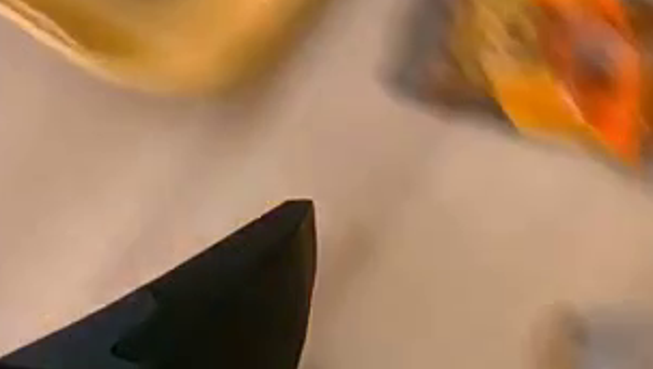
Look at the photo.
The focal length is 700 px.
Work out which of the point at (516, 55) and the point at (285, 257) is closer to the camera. The point at (285, 257).
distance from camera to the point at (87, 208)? Approximately 28.6cm.
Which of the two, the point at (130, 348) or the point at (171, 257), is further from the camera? The point at (171, 257).
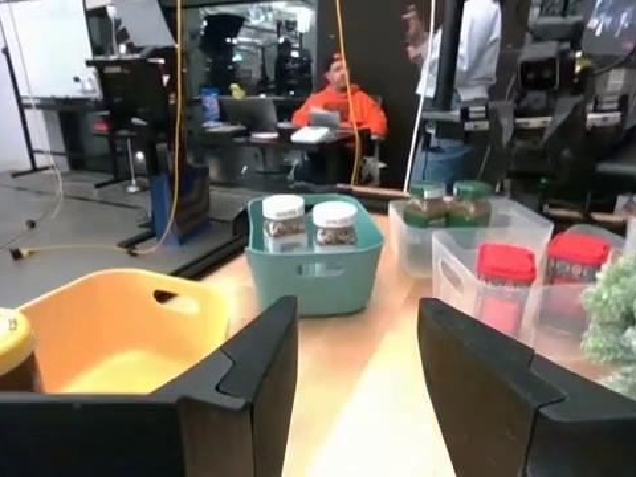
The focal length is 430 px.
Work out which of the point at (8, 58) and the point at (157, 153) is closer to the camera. The point at (157, 153).
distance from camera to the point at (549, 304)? Approximately 34.8cm.
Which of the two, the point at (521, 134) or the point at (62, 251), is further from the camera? The point at (62, 251).
